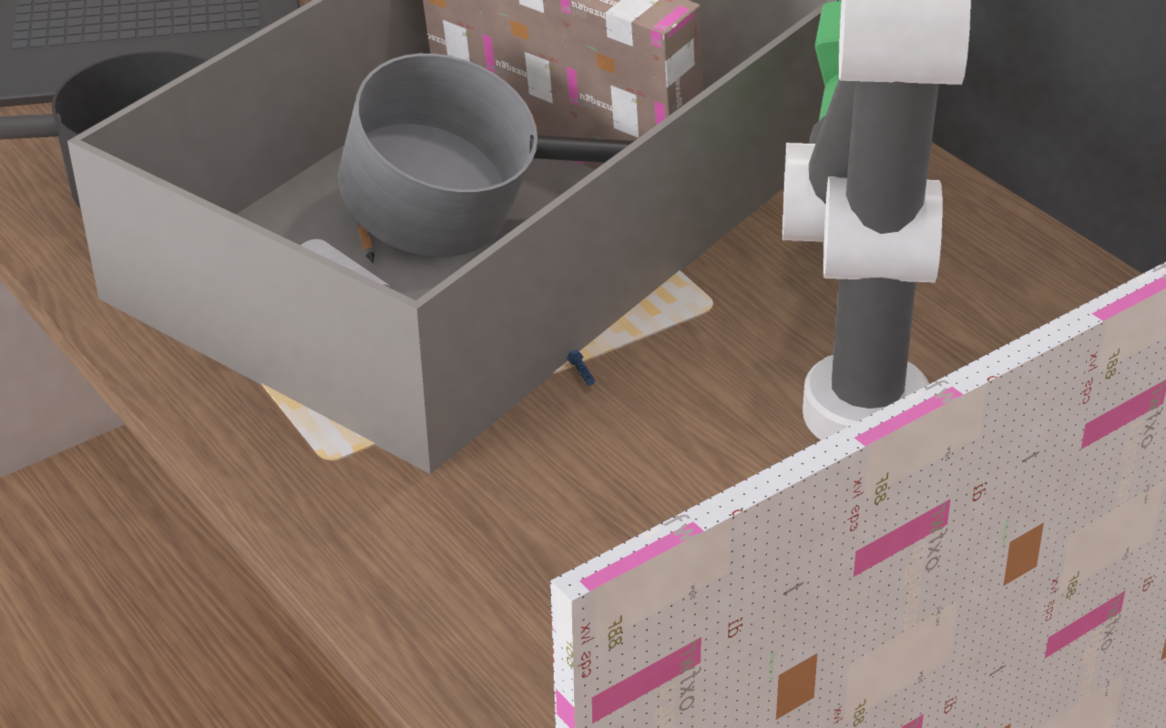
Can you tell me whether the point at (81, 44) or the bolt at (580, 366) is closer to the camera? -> bolt at (580, 366)
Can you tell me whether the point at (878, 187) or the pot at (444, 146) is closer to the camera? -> point at (878, 187)
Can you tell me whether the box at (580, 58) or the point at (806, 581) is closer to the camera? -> point at (806, 581)
